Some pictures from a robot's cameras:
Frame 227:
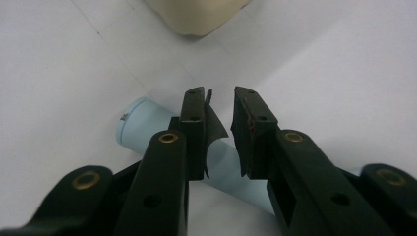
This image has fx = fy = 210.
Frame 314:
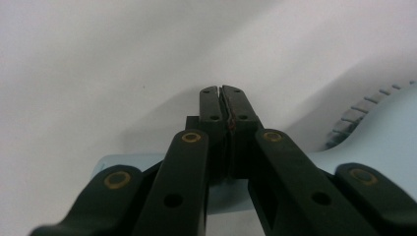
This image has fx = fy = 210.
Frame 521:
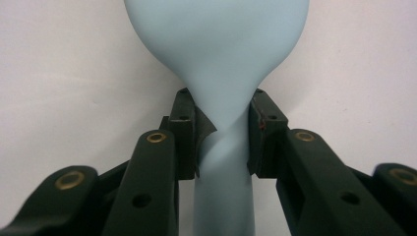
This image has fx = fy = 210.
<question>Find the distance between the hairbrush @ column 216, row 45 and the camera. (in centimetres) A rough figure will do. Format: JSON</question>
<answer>{"answer_cm": 8}</answer>
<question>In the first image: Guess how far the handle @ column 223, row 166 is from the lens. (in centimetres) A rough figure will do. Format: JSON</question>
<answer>{"answer_cm": 11}</answer>
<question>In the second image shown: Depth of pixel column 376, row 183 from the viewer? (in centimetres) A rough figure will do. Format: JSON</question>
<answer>{"answer_cm": 6}</answer>
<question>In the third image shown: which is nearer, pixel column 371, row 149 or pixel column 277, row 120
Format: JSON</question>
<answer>{"answer": "pixel column 277, row 120"}</answer>
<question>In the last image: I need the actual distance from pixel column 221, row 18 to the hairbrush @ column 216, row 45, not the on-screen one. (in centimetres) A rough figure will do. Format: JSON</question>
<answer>{"answer_cm": 1}</answer>
